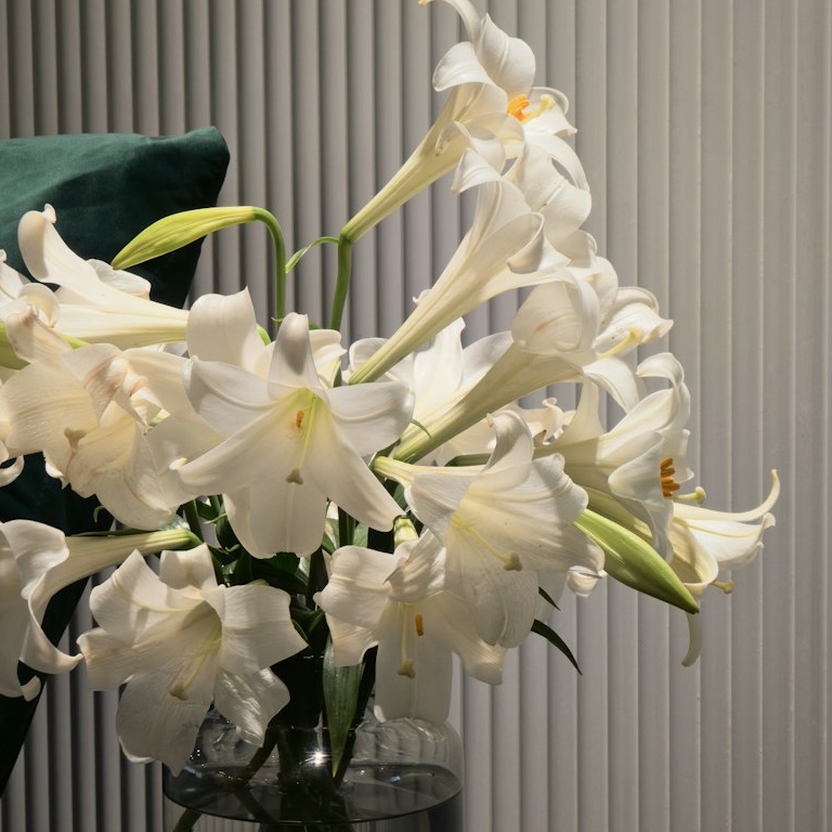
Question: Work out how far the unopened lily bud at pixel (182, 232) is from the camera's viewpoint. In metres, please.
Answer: approx. 1.40 m

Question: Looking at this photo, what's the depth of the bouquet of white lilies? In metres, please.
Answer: approx. 1.24 m

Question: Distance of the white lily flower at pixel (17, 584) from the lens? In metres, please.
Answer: approx. 1.33 m

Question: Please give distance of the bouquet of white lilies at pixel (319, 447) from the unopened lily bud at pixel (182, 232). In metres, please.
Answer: approx. 0.22 m

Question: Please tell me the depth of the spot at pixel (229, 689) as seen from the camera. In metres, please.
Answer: approx. 1.26 m

